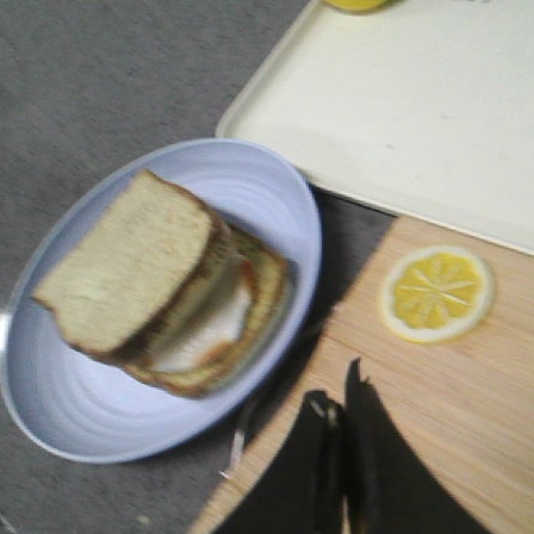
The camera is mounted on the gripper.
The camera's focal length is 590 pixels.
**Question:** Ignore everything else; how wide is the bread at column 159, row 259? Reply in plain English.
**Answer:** The breadth of the bread at column 159, row 259 is about 12.6 cm.

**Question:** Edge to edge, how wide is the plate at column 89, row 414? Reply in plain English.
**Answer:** Width-wise, the plate at column 89, row 414 comes in at 22.4 cm.

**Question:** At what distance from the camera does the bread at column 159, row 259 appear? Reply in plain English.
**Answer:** The camera sees the bread at column 159, row 259 at a depth of 32.3 cm.

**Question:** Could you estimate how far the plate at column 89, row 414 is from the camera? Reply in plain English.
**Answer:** From the viewpoint of this photo, the plate at column 89, row 414 is 36.7 cm away.

